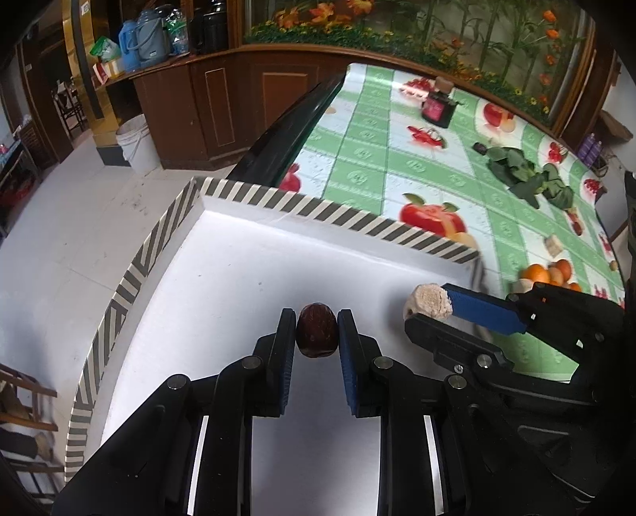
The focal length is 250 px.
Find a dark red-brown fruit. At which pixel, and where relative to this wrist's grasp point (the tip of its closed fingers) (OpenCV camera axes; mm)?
(317,335), offset (1, 1, -21)

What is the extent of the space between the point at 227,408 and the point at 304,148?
26.9cm

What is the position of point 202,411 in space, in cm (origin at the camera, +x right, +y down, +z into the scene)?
(-3.8, 5.1, 6.4)

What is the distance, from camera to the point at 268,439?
4.37 inches

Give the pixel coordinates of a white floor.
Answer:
(60, 222)

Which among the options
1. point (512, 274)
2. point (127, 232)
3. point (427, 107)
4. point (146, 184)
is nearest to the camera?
point (512, 274)

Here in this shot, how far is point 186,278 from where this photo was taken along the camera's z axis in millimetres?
156

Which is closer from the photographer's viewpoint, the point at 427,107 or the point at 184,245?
the point at 184,245

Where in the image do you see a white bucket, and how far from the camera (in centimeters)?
[135, 145], 114.9 centimeters

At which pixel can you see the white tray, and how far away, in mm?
(223, 278), 161 mm

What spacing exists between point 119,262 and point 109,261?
94 mm

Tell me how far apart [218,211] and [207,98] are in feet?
4.035

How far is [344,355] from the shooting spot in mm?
95

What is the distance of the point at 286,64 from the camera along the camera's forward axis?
0.893 metres

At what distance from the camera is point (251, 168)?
238 millimetres

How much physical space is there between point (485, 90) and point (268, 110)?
1176mm

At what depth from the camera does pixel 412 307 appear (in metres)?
0.123

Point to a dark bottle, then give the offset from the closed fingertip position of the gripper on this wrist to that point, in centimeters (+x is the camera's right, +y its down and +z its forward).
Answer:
[437, 105], offset (21.3, -30.2, 19.5)

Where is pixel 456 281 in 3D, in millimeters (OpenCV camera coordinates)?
(113, 18, 173)

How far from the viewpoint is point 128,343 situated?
0.398 feet

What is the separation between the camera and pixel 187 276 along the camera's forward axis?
157 mm

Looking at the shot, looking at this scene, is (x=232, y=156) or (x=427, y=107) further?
(x=232, y=156)
